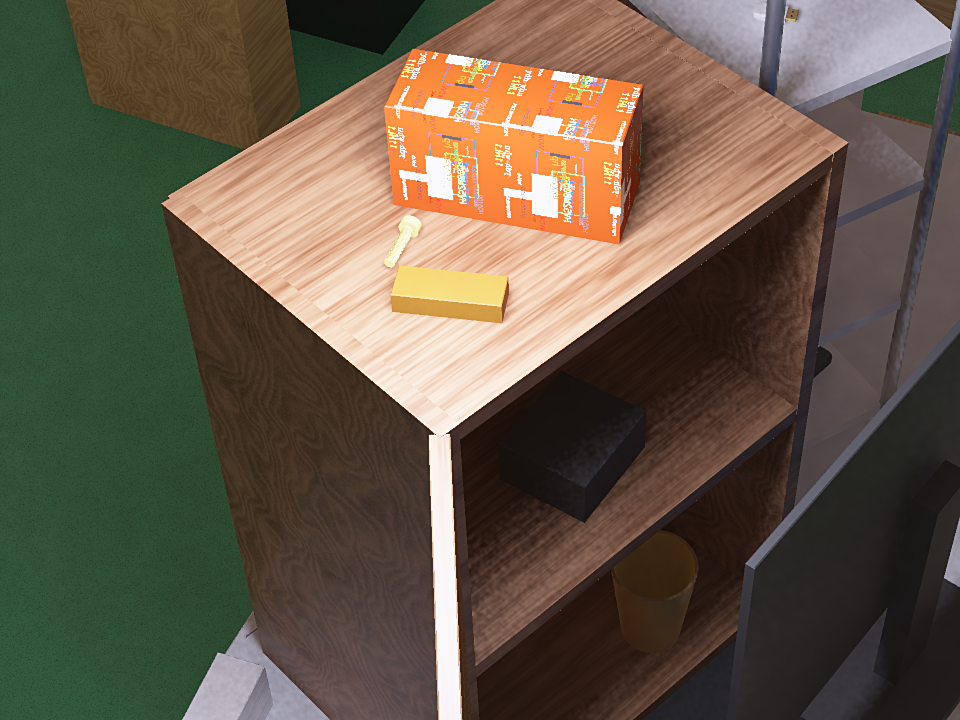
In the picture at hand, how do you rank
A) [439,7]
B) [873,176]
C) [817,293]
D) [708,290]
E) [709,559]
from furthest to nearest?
[439,7]
[709,559]
[873,176]
[708,290]
[817,293]

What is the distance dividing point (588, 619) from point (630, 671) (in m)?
0.071

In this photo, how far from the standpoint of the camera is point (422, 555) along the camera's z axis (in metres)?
1.353

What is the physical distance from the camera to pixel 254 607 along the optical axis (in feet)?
5.778

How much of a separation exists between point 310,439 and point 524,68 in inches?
12.67

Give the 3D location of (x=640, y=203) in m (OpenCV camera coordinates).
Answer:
(0.117, -0.114, 1.354)

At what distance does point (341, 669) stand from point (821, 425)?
615 mm

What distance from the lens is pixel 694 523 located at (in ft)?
6.079

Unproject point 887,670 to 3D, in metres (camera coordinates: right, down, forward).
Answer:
(0.385, 0.293, 1.756)

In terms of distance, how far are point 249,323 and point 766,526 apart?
0.610 m

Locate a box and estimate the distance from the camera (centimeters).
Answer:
[572, 445], 152.2 centimeters

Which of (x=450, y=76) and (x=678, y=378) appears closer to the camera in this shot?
(x=450, y=76)

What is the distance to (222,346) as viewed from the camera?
1.438m

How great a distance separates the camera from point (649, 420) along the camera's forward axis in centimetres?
160.0

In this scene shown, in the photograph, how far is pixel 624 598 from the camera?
1725 millimetres

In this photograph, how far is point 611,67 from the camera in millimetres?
1457

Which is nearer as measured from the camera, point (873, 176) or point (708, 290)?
point (708, 290)

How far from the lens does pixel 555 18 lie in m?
1.500

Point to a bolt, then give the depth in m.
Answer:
[407,232], 1.328 m
